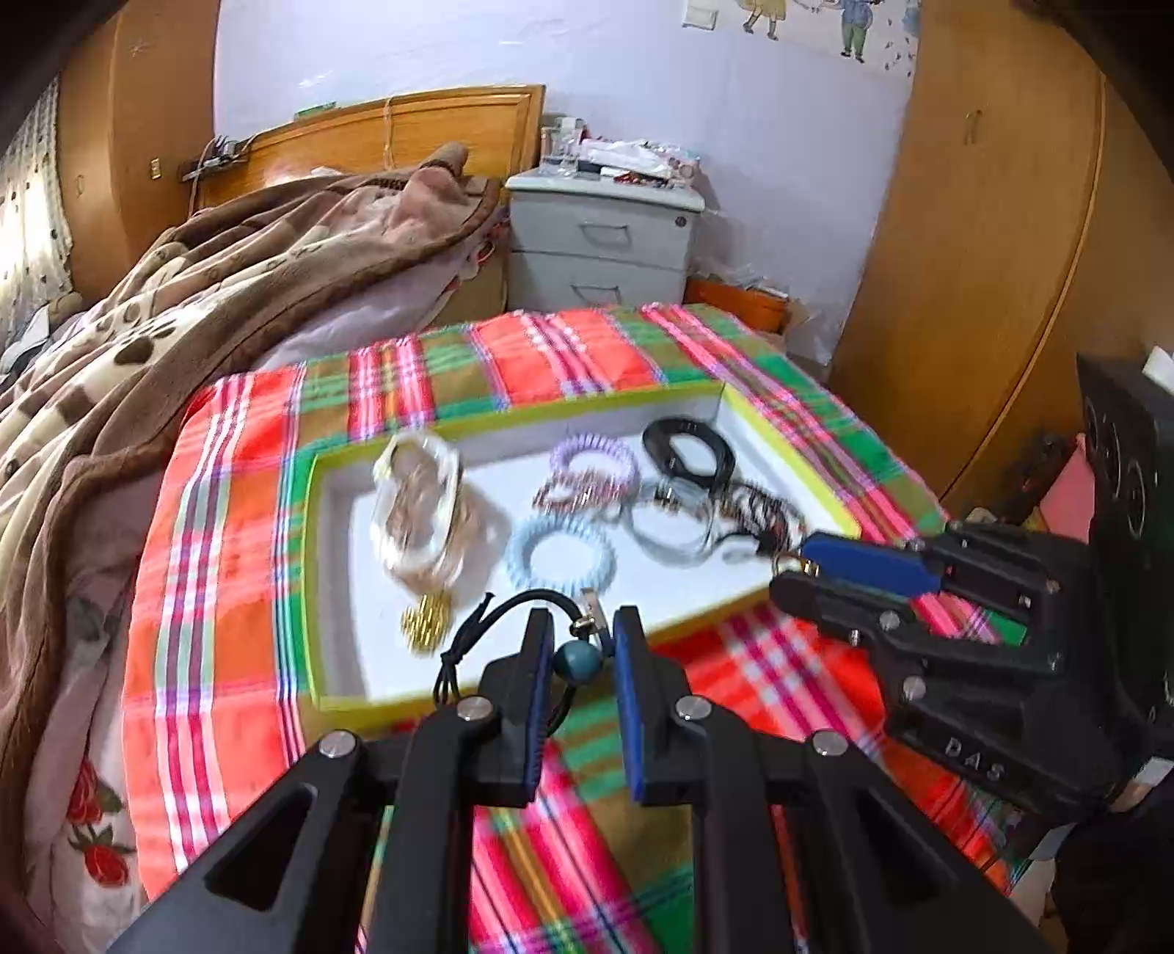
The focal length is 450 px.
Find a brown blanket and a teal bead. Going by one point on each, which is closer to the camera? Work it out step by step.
Brown blanket: pixel (246, 286), depth ≈ 41.1 cm
Teal bead: pixel (577, 660), depth ≈ 11.3 cm
Comparison: 11.3 < 41.1
Answer: teal bead
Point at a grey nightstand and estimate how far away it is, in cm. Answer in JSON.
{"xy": [588, 240], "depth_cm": 82.4}
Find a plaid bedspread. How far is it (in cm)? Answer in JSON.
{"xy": [572, 872], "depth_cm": 13.3}
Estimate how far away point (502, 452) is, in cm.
27.6
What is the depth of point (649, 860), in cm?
13.7
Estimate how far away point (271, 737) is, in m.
0.148
